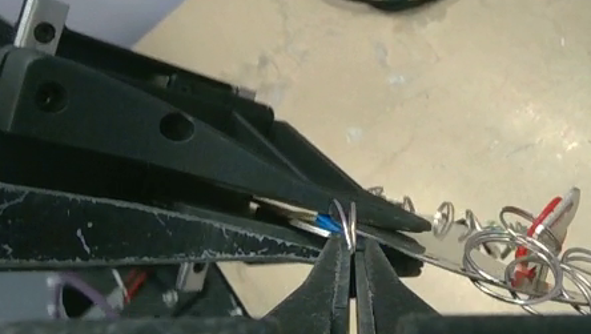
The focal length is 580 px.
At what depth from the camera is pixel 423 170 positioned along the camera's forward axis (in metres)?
0.51

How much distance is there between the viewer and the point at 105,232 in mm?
164

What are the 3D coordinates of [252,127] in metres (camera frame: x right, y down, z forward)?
(-0.014, -0.014, 0.204)

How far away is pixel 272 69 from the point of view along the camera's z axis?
25.38 inches

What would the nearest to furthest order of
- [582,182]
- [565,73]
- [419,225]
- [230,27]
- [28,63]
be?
[28,63] → [419,225] → [582,182] → [565,73] → [230,27]

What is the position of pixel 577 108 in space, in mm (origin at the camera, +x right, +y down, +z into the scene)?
(242, -50, 471)

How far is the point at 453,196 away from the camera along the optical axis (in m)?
0.49

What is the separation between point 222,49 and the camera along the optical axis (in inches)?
27.19

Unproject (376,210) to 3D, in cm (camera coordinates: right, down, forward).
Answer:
(2.4, 1.3, 17.0)

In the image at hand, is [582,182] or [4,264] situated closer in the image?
[4,264]

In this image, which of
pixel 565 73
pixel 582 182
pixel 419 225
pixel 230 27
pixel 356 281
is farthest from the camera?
pixel 230 27

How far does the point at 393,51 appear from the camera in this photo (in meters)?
0.58

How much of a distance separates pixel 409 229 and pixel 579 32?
419 mm

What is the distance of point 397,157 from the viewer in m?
0.53

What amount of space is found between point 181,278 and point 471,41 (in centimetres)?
35.5

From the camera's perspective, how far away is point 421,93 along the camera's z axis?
0.55m

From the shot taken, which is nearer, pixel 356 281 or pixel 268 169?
pixel 356 281

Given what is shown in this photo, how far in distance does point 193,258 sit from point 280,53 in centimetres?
50.3

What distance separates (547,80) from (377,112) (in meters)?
0.16

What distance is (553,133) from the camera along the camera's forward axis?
471 millimetres

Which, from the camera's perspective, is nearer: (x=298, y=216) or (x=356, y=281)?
(x=356, y=281)

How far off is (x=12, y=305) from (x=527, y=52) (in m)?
0.59
